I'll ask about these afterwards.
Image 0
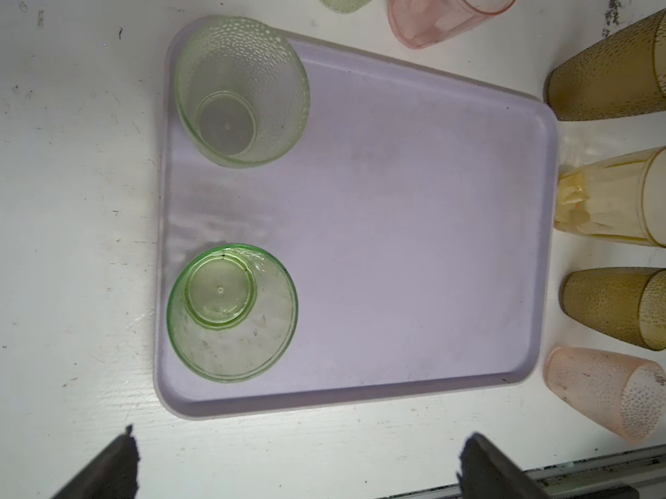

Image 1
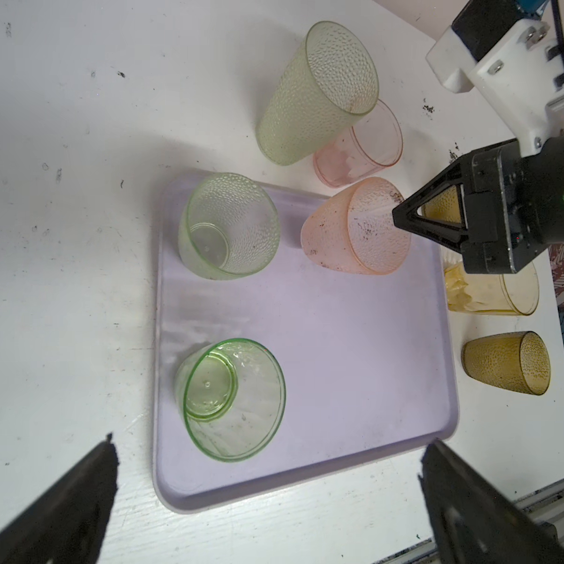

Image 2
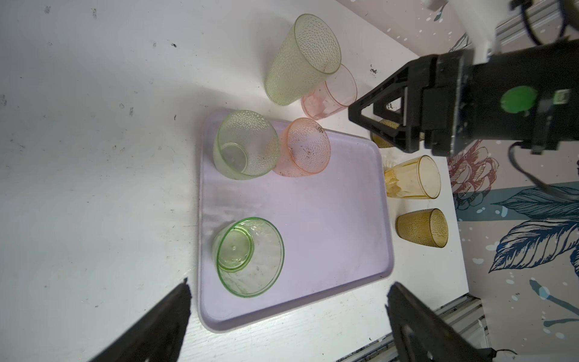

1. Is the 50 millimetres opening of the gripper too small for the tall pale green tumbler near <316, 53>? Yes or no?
yes
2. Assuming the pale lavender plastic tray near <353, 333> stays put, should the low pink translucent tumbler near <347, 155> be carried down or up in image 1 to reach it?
down
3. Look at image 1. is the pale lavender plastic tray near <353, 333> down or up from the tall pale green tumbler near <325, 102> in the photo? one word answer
down
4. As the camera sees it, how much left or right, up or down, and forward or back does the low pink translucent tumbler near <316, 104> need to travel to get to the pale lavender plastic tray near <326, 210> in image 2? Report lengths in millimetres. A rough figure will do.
right by 21, down by 172 and forward by 21
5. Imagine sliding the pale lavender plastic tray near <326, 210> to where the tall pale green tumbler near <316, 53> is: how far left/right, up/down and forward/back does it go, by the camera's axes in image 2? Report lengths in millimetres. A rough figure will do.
left by 26, up by 232 and back by 61
